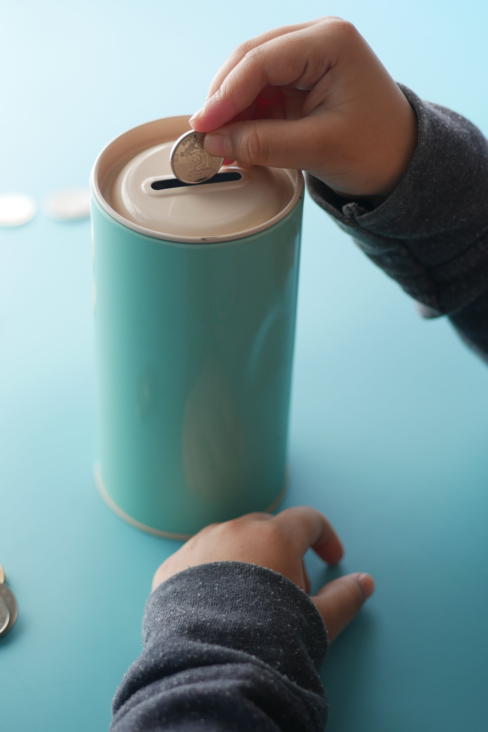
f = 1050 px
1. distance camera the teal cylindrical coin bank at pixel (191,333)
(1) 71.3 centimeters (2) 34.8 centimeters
2
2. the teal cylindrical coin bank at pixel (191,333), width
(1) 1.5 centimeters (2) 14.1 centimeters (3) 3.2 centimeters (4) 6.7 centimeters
4
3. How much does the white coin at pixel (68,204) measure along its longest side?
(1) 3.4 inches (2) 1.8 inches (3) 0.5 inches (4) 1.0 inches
4
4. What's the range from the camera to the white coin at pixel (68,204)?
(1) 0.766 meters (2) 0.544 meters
2
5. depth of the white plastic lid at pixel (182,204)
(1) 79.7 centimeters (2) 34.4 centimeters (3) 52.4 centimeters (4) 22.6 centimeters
2
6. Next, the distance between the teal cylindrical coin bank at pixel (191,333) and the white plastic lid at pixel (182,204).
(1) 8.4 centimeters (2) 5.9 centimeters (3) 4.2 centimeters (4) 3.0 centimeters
3
